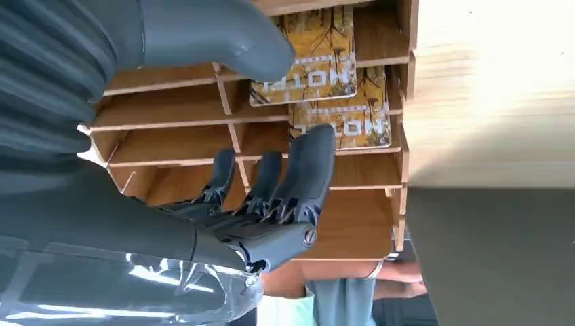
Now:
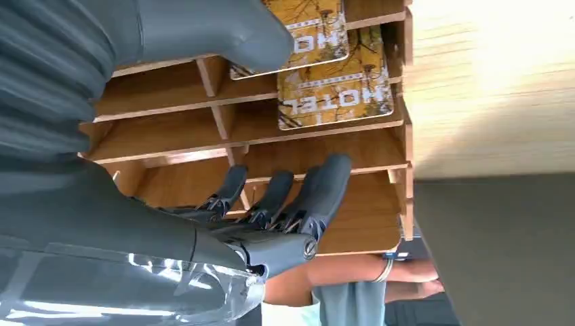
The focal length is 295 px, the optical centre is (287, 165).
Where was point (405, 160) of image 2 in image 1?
[401, 181]
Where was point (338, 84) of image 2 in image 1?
[344, 114]
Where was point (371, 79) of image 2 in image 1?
[374, 112]
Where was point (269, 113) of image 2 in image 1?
[279, 130]
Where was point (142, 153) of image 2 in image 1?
[157, 159]
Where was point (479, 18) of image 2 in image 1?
[478, 49]
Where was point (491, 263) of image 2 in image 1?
[474, 273]
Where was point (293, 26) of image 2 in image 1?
[308, 60]
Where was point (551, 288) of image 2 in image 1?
[525, 299]
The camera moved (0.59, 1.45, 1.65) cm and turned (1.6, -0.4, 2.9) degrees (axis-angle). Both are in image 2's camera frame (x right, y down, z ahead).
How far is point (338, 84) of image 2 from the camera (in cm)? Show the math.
In image 1: (344, 114)
Lens distortion: small
Without the rotation = (344, 114) rotated by (-1.6, 0.4, -2.9) degrees = (343, 120)
Parallax in y = 120 - 84 = 36 px
Pixels from centre = 120 - 165 = -45 px
Depth = (focal length × move down - pixels from centre × move ahead) / parallax = (295 × 1.45 - (-45) × 1.65) / 36 = (427.75 - (-74.25)) / 36 = 502 / 36 = 13.9 cm
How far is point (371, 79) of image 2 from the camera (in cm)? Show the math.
In image 1: (374, 112)
Lens distortion: small
Without the rotation = (374, 112) rotated by (-1.6, 0.4, -2.9) degrees = (373, 116)
Parallax in y = 116 - 79 = 37 px
Pixels from centre = 116 - 165 = -49 px
Depth = (focal length × move down - pixels from centre × move ahead) / parallax = (295 × 1.45 - (-49) × 1.65) / 37 = (427.75 - (-80.85)) / 37 = 508.6 / 37 = 13.7 cm
